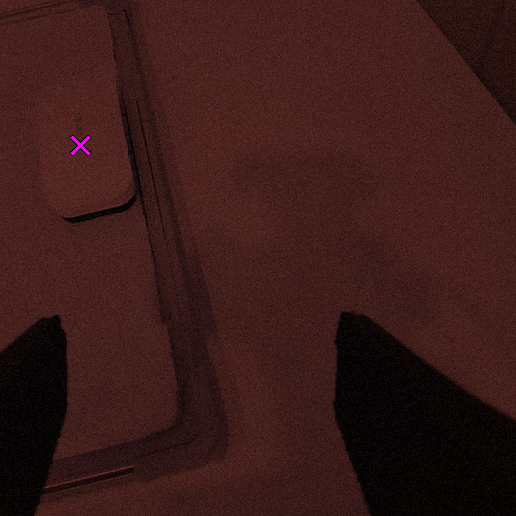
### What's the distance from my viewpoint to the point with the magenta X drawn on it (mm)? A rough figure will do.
379

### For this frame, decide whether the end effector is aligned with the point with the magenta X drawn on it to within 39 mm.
No

